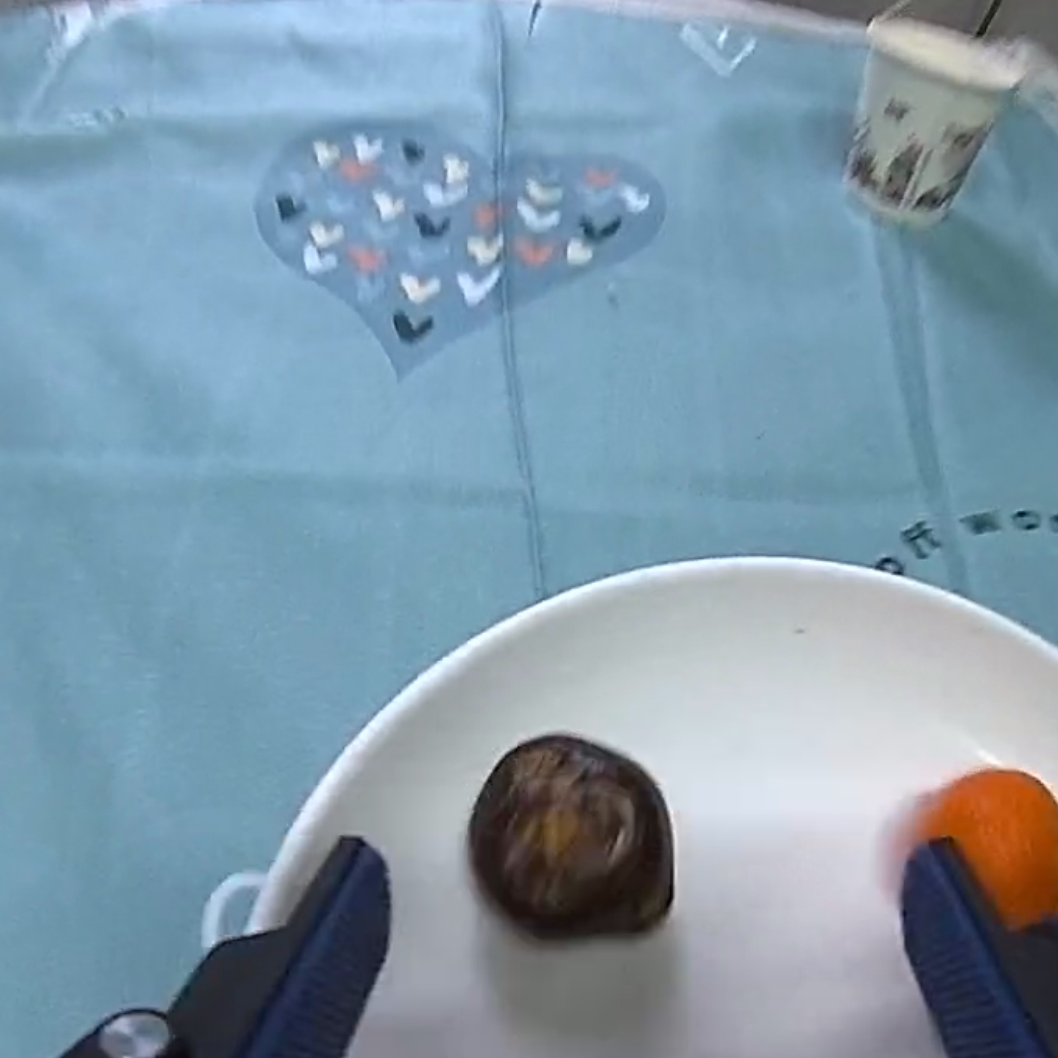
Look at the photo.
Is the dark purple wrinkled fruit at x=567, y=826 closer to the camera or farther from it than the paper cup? closer
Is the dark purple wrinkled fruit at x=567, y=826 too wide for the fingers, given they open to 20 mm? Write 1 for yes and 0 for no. 1
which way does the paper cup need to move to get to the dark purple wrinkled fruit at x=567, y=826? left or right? left
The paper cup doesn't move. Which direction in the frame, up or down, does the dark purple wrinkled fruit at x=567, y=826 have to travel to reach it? up
